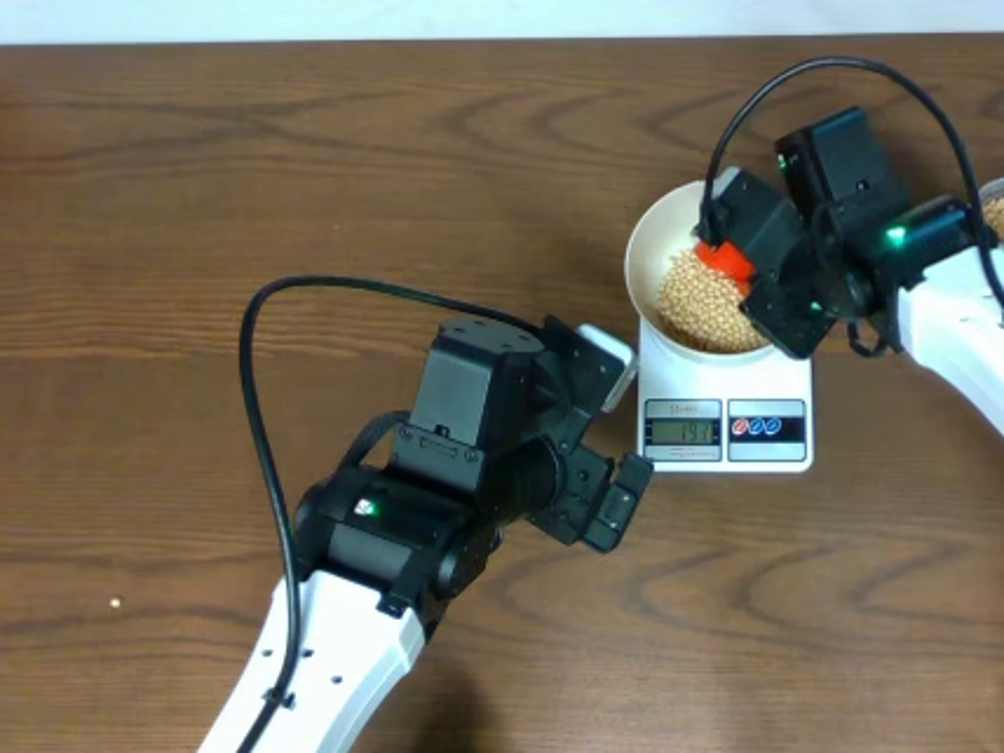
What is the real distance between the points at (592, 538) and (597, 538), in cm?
0.3
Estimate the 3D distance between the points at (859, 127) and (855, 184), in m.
0.034
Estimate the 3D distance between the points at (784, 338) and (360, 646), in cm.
40.4
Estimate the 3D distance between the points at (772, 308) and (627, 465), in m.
0.174
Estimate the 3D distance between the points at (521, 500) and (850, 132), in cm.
29.6
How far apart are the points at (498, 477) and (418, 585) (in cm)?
11.5
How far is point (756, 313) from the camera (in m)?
0.765
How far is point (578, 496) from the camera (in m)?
0.666
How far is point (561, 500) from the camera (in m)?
0.671
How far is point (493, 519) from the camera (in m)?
0.547
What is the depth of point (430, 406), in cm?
54.7
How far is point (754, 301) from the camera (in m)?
0.764
